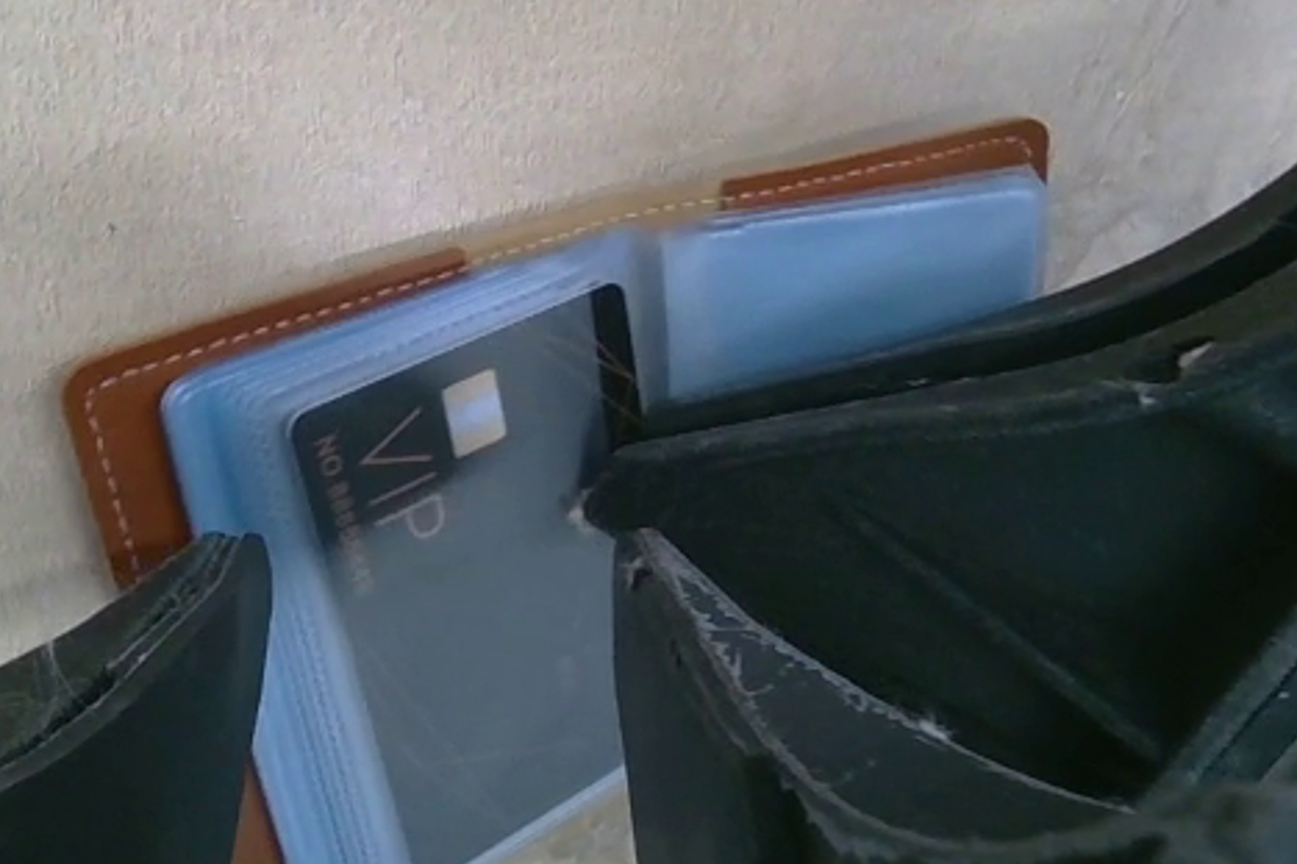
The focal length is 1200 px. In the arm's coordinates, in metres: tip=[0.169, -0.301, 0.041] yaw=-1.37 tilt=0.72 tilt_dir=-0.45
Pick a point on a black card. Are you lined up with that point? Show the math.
Black card: pixel (451, 457)
Going straight down, the gripper lands at: (372, 500)
Error right in the image ~ 0.013 m
Error up in the image ~ 0.003 m
Image right, in the arm's axes = (cos(yaw), sin(yaw)) = (cos(-1.37), sin(-1.37)) = (0.199, -0.980)
Image up, in the arm's axes = (-sin(yaw), cos(yaw)) = (0.980, 0.199)
Move = error right * image right + error up * image up = 0.013 * (0.199, -0.980) + 0.003 * (0.980, 0.199) = (0.006, -0.012) m
New position = tip + move = (0.169, -0.301) + (0.006, -0.012) = (0.175, -0.313) m
Distance to move = sqrt(0.006**2 + (-0.012)**2) = 0.013 m
Lined up (within 0.02 m)? 0.013 < 0.02, so yes
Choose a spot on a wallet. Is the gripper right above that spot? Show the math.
Wallet: pixel (115, 387)
Going straight down, the gripper lands at: (372, 500)
Error right in the image ~ -0.032 m
Error up in the image ~ 0.018 m
Image right, in the arm's axes = (cos(yaw), sin(yaw)) = (cos(-1.37), sin(-1.37)) = (0.199, -0.980)
Image up, in the arm's axes = (-sin(yaw), cos(yaw)) = (0.980, 0.199)
Move = error right * image right + error up * image up = -0.032 * (0.199, -0.980) + 0.018 * (0.980, 0.199) = (0.011, 0.035) m
New position = tip + move = (0.169, -0.301) + (0.011, 0.035) = (0.180, -0.266) m
Distance to move = sqrt(0.011**2 + 0.035**2) = 0.037 m
Lined up (within 0.02 m)? 0.037 >= 0.02, so no
